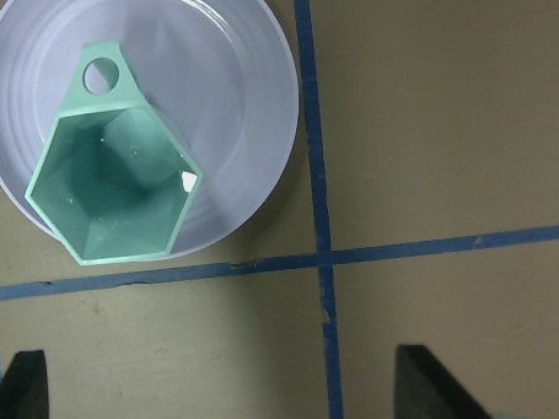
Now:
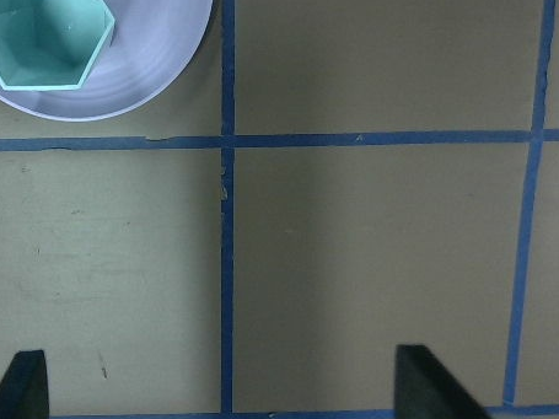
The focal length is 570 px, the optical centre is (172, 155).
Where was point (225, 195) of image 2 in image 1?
[327, 319]
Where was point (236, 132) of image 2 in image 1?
[333, 247]
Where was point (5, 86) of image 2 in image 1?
[81, 261]
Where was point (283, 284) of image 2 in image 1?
hidden
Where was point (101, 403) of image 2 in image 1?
out of view
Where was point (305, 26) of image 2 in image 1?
[403, 123]
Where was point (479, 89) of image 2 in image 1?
out of view
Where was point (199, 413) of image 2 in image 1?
out of view
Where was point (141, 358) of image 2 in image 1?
out of view
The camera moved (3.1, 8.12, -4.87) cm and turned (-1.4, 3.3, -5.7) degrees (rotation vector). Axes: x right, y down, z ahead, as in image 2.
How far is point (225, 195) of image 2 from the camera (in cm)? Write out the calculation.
Same point in image 1: (327, 319)
Lens distortion: small
Corrected for the turn = (327, 319) rotated by (1.4, -3.3, 5.7) degrees = (275, 315)
Disparity in y = 315 − 195 = 120 px
Pixels from centre = 315 − 155 = 160 px
Depth = (focal length × move down − pixels from centre × move ahead) / disparity = (570 × 8.12 − 160 × (-4.87)) / 120 = (4628.4 − (-779.2)) / 120 = 5407.6 / 120 = 45.1 cm
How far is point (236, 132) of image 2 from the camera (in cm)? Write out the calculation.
Same point in image 1: (333, 247)
Lens distortion: small
Corrected for the turn = (333, 247) rotated by (1.4, -3.3, 5.7) degrees = (289, 245)
Disparity in y = 245 − 132 = 113 px
Pixels from centre = 245 − 155 = 90 px
Depth = (focal length × move down − pixels from centre × move ahead) / disparity = (570 × 8.12 − 90 × (-4.87)) / 113 = (4628.4 − (-438.3)) / 113 = 5066.7 / 113 = 44.8 cm
